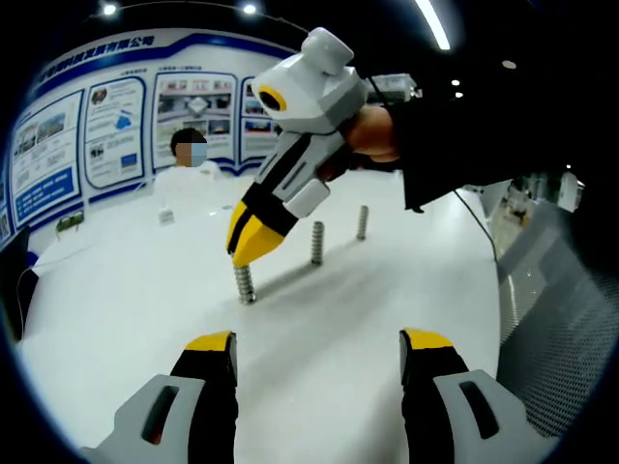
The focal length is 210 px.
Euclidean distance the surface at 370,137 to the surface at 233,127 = 91.8 inches
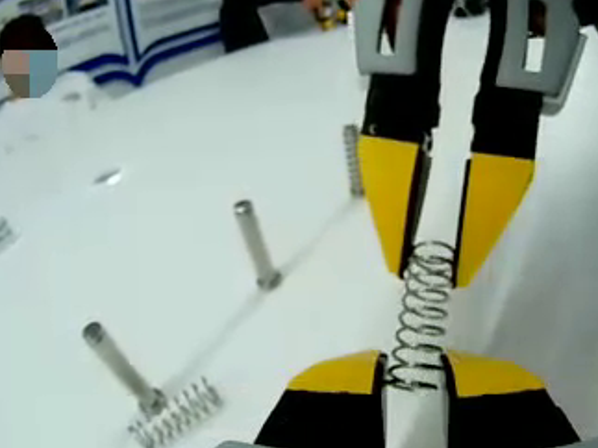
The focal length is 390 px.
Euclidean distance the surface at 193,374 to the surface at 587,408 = 7.7 inches
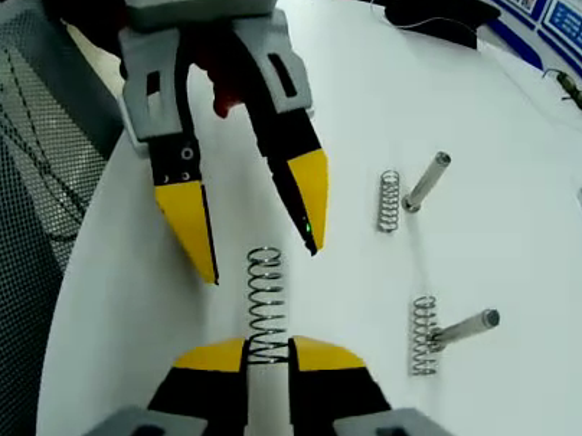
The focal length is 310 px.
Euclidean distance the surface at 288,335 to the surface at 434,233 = 5.5 inches
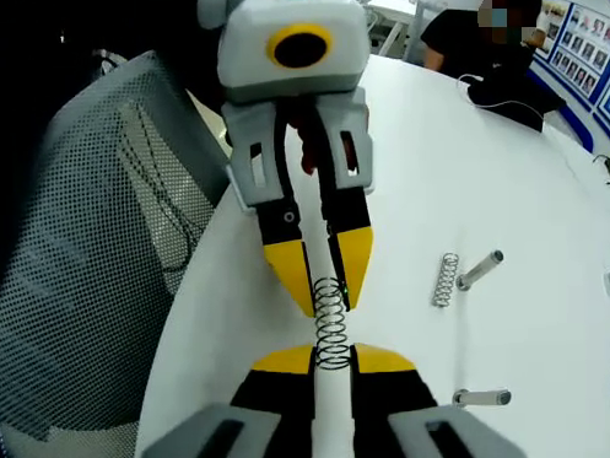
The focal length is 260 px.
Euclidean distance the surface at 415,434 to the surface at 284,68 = 5.6 inches
